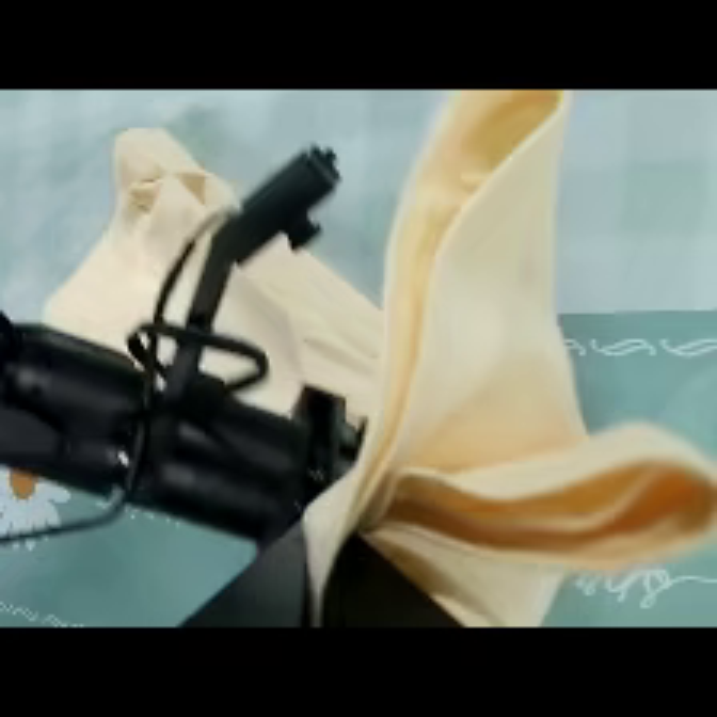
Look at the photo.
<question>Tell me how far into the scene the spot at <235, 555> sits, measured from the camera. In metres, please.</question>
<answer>About 0.508 m.</answer>
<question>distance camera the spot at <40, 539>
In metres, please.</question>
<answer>About 0.615 m.</answer>
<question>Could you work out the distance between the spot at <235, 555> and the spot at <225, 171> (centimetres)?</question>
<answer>About 27.5 cm.</answer>
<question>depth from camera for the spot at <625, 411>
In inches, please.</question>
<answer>About 15.0 in.</answer>
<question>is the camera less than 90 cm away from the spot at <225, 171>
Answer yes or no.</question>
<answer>Yes.</answer>
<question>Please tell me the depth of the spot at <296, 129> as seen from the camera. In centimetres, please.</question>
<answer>About 50.3 cm.</answer>
